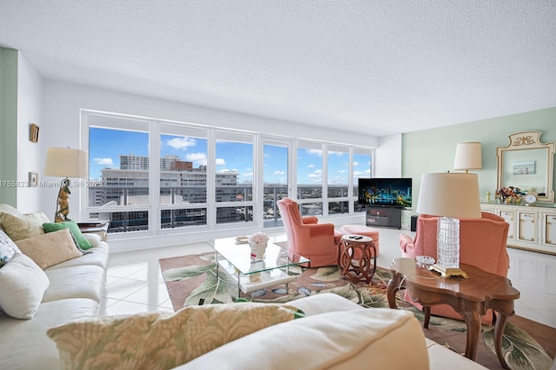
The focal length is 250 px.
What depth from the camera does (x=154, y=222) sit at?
445 cm

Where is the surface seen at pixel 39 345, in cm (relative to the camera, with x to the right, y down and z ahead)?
(-104, 69, 107)

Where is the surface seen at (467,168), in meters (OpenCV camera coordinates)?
(3.97, -0.34, 5.25)

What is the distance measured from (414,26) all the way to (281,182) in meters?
4.15

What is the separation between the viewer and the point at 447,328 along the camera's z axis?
203 cm

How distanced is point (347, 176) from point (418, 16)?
532 centimetres

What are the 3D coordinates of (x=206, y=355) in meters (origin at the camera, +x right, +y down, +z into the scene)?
(-0.15, 0.36, 0.52)

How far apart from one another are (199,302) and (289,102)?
3420 millimetres

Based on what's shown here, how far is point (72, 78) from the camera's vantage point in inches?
138

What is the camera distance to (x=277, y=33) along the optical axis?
237 cm

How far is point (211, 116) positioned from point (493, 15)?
411 centimetres

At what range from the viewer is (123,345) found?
1.99ft

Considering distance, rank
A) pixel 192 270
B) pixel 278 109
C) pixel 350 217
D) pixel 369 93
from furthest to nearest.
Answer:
pixel 350 217 > pixel 278 109 > pixel 369 93 > pixel 192 270

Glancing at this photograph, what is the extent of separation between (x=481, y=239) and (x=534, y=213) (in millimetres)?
3664

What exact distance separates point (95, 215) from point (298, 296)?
3.62 m

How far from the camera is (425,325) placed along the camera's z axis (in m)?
2.04

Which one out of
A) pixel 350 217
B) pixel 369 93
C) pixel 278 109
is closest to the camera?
pixel 369 93

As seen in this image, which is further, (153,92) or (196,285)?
(153,92)

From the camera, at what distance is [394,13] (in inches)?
82.8

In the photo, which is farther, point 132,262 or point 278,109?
point 278,109

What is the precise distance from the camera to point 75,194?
3.74 m

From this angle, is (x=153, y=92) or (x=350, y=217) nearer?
(x=153, y=92)

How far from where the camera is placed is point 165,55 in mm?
2781
